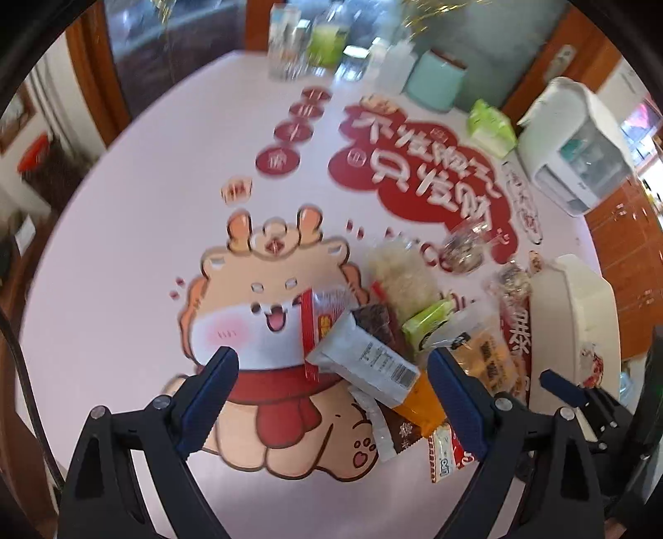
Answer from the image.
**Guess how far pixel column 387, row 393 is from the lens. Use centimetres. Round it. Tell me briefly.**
The estimated depth of pixel column 387, row 393 from the camera is 18 centimetres.

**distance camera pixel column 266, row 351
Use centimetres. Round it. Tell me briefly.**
Looking through the camera, pixel column 266, row 351 is about 21 centimetres away.

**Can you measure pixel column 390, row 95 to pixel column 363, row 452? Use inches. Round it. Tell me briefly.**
The Euclidean distance from pixel column 390, row 95 to pixel column 363, row 452 measures 23 inches.

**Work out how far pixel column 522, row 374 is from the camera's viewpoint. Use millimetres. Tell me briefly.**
The camera is separated from pixel column 522, row 374 by 222 millimetres.

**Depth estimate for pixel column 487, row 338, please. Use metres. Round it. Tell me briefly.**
Measured from the camera, pixel column 487, row 338 is 0.20 metres away.

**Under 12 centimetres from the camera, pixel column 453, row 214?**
No.

